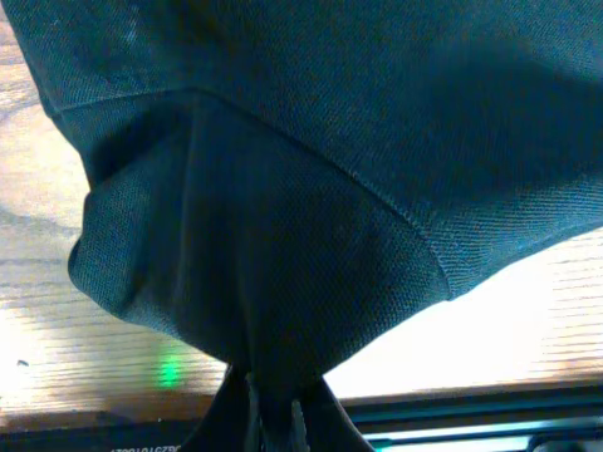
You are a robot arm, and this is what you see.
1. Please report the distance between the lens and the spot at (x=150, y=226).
Approximately 156 millimetres
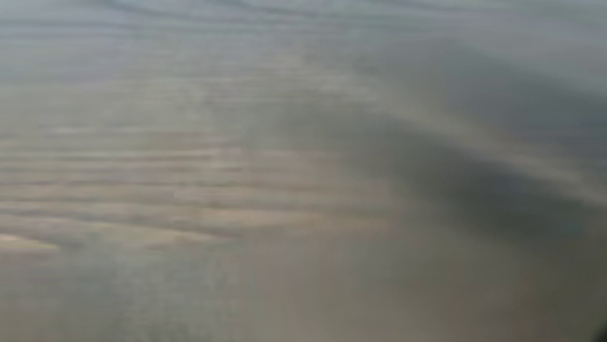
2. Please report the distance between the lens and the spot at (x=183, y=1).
Approximately 502 millimetres
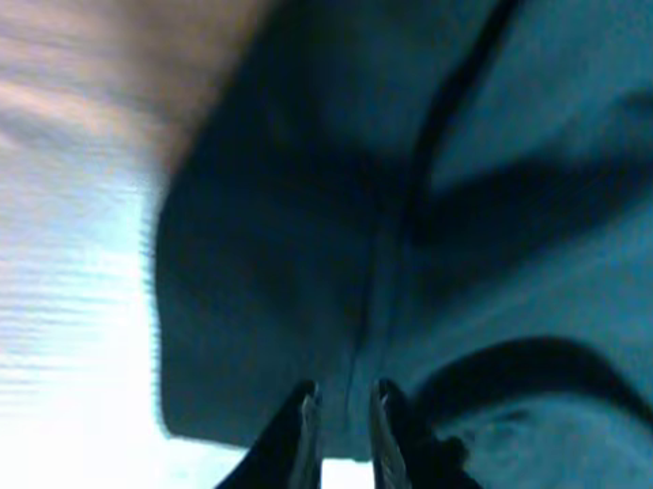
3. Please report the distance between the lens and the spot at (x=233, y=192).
Approximately 130 millimetres
